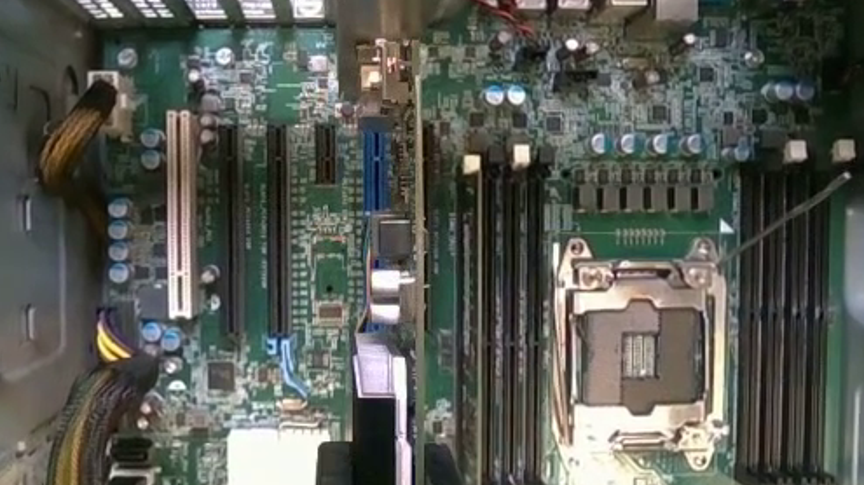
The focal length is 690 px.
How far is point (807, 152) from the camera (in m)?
0.287
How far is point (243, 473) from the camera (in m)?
0.295
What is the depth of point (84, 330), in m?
0.283
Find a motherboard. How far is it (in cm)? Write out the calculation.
Location: (601, 168)
Endpoints: (107, 270), (840, 288)
Apparent size = sqrt((840 - 107)^2 + (288 - 270)^2) = 733 px
Real size ≈ 31.6 cm
Depth = focal length * real size / apparent size = 690 * 31.6 / 733 = 29.7 cm
